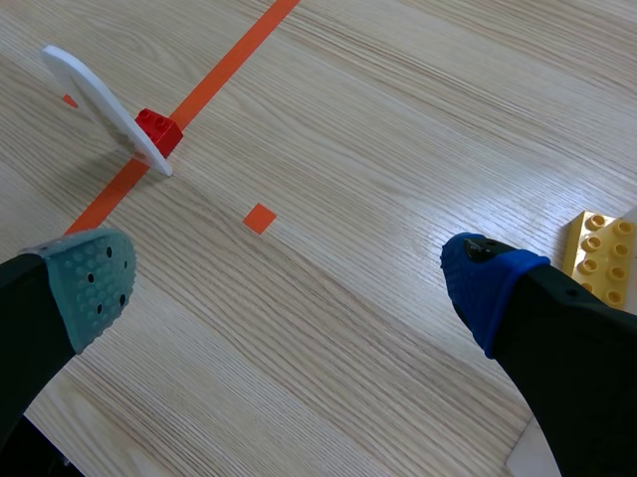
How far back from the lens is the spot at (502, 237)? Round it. about 28 centimeters
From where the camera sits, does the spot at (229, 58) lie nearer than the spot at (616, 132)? no
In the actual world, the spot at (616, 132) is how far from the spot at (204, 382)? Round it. about 36 centimeters
